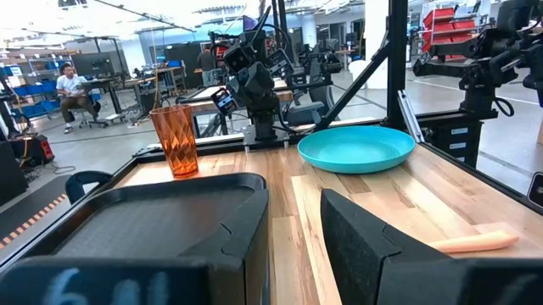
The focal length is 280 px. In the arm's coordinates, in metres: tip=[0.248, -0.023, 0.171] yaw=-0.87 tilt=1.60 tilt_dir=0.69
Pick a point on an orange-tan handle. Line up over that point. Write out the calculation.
Orange-tan handle: pixel (493, 241)
Going straight down, the gripper lands: below the picture
Offset right in the picture ≈ 0.228 m
Offset up in the picture ≈ 0.174 m
Picture right, in the arm's axes = (cos(yaw), sin(yaw)) = (cos(-0.87), sin(-0.87)) = (0.645, -0.764)
Picture up, in the arm's axes = (-sin(yaw), cos(yaw)) = (0.764, 0.645)
Move = offset right × picture right + offset up × picture up = 0.228 × (0.645, -0.764) + 0.174 × (0.764, 0.645) = (0.280, -0.062) m
Target = tip + move = (0.248, -0.023) + (0.280, -0.062) = (0.528, -0.085) m
Distance to move = √(0.280² + (-0.062)²) = 0.287 m
Lined up already (within 0.02 m)? 0.287 ≥ 0.02, so no
